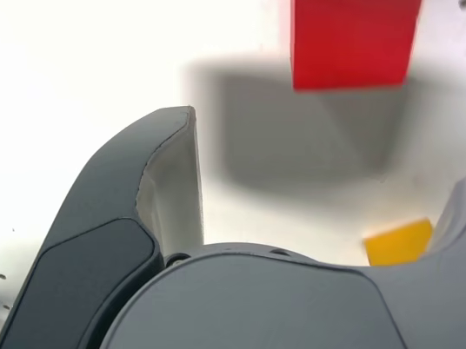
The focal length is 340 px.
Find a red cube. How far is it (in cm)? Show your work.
Pixel: (356, 24)
Endpoints: (291, 25), (416, 22)
Apparent span = √((416 - 291)² + (25 - 22)²) = 125 px
Actual span ≈ 4.0 cm
Depth = focal length × actual span / apparent span = 340 × 4.0 / 125 = 10.9 cm
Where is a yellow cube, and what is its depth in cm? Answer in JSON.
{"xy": [399, 242], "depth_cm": 21.3}
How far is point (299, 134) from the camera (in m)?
0.189
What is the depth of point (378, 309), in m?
0.050
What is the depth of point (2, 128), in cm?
23.2
